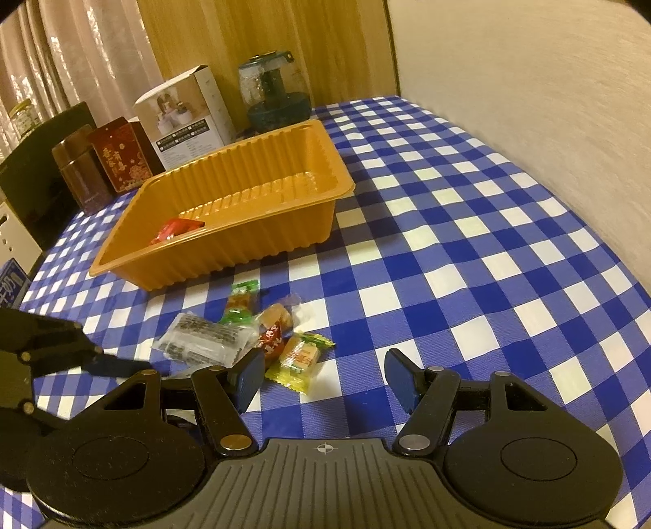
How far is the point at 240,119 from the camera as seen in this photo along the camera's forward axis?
590 mm

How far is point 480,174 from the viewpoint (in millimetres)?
322

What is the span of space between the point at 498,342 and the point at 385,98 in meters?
0.620

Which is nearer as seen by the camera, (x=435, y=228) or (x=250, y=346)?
(x=250, y=346)

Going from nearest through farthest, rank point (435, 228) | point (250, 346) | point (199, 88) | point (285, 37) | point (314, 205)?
point (250, 346)
point (314, 205)
point (435, 228)
point (199, 88)
point (285, 37)

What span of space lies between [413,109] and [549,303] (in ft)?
1.583

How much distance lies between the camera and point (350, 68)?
554 mm

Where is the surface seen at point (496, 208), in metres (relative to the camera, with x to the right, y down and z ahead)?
(0.178, -0.075, 0.274)

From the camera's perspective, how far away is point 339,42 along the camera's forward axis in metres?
0.505

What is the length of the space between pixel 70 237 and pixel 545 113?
851mm

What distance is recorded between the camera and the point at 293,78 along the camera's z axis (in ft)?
1.513

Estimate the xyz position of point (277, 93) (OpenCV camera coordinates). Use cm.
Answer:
(-8.6, -33.8, 46.8)

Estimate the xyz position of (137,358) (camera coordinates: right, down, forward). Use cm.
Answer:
(-17.6, 7.2, 24.0)

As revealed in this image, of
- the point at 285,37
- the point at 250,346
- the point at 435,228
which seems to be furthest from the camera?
the point at 285,37

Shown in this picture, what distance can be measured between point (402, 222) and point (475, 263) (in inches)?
3.37

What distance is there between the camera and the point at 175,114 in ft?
1.436

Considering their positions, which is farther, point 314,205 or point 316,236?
point 316,236

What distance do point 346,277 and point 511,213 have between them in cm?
18.7

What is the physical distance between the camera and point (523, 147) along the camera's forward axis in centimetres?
30.0

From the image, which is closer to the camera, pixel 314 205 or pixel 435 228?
pixel 314 205

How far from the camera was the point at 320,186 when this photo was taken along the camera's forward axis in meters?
0.346

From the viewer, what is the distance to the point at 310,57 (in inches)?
20.58

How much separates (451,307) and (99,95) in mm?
1770
